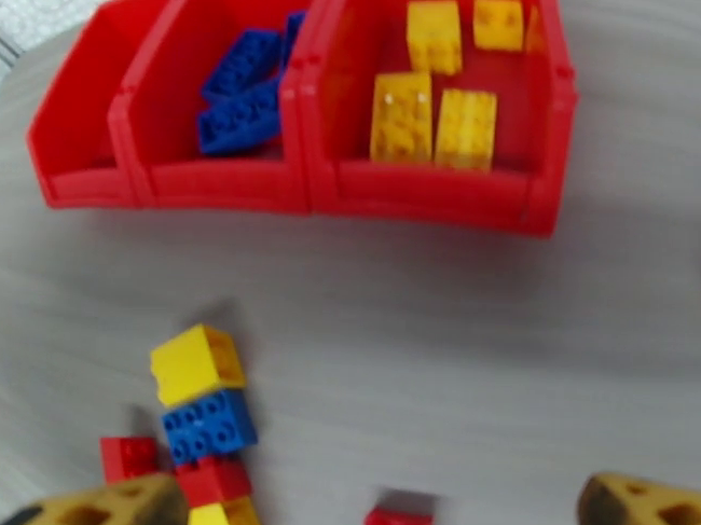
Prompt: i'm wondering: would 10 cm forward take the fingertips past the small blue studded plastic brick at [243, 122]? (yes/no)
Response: no

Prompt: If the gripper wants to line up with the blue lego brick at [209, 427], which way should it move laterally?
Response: left

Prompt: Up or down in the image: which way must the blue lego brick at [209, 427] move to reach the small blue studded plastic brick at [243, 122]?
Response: up

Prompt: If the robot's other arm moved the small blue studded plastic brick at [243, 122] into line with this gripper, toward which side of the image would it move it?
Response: right

